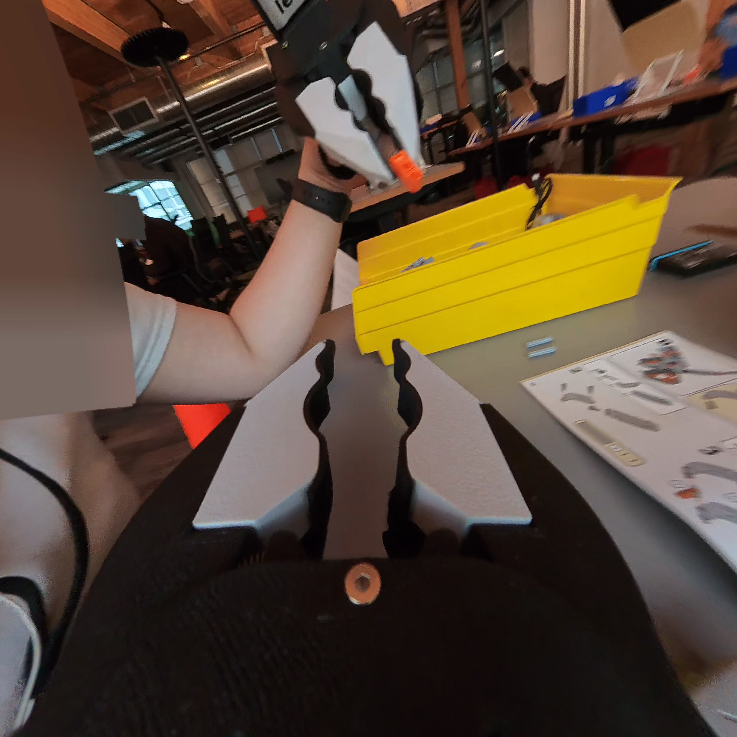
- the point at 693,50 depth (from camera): 150.3cm
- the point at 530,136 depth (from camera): 270.2cm
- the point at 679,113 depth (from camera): 151.8cm
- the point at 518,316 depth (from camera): 31.9cm
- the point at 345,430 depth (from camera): 28.9cm
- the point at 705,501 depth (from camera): 14.2cm
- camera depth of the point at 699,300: 27.7cm
